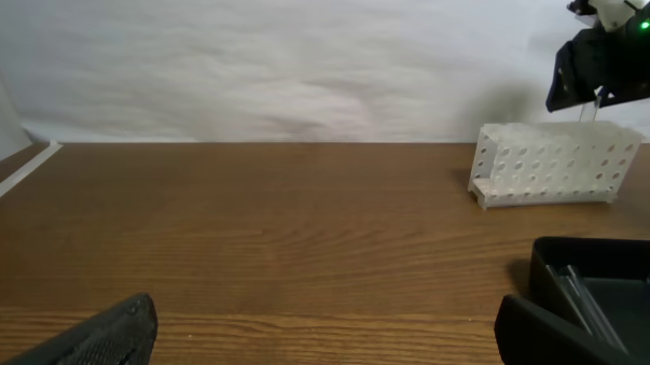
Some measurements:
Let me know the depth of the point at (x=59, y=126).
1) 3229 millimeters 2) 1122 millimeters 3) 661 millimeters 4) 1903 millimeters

3

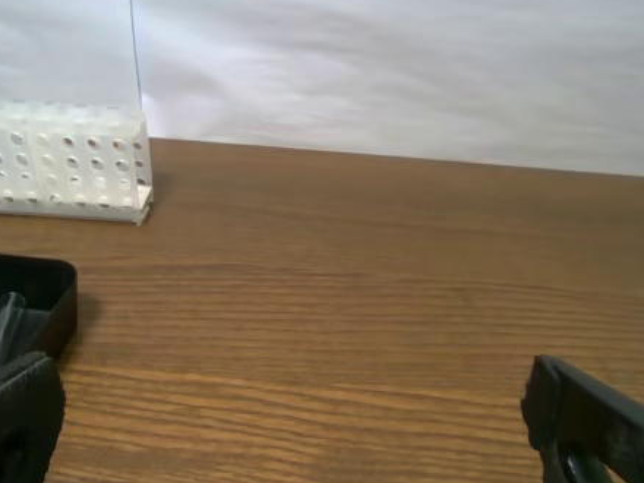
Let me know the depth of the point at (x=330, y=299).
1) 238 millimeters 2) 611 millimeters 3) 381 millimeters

3

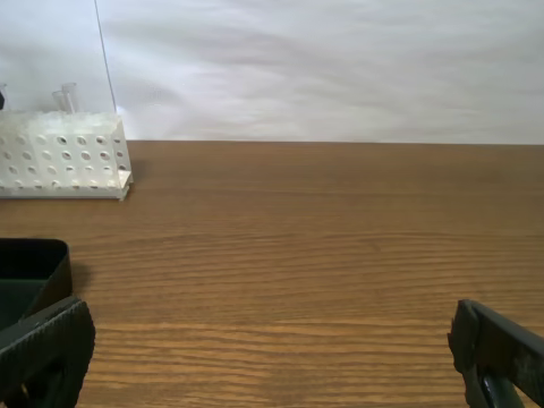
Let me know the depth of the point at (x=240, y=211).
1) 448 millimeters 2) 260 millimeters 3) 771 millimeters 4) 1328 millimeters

1

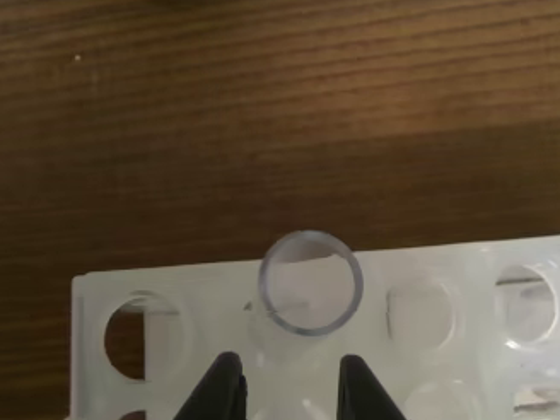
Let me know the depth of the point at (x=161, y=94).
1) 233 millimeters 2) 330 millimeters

1

